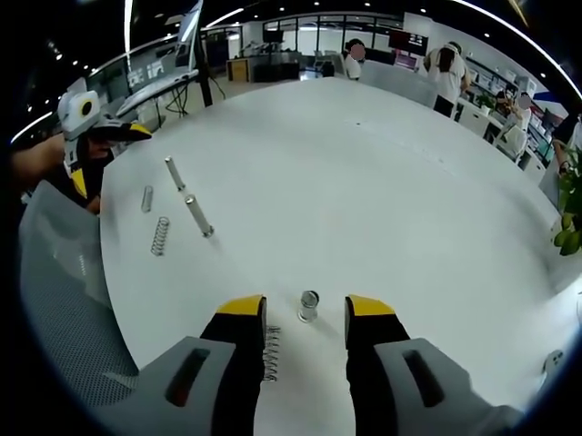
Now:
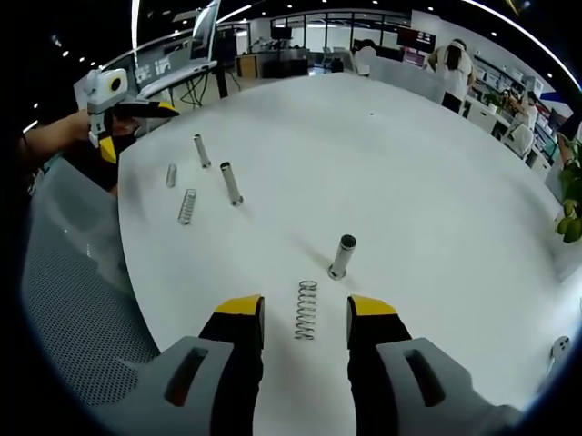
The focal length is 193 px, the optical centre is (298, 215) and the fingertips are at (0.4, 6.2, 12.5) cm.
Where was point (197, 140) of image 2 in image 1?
[170, 164]
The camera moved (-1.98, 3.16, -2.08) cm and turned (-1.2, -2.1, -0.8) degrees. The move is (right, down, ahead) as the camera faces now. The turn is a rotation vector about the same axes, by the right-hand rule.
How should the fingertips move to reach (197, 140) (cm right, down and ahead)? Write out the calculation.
In image 1: (170, 164)
Lens distortion: too large to triangulate
Estimated depth: about 24.8 cm
Right of the camera: about -15.2 cm
Down from the camera: about -11.4 cm
From the fingertips = (right, down, depth) - fingertips = (-15.2, -11.4, 24.8) - (0.4, 6.2, 12.5) = (-15.6, -17.6, 12.3) cm
If I closed now, would that point be between the fingertips? no
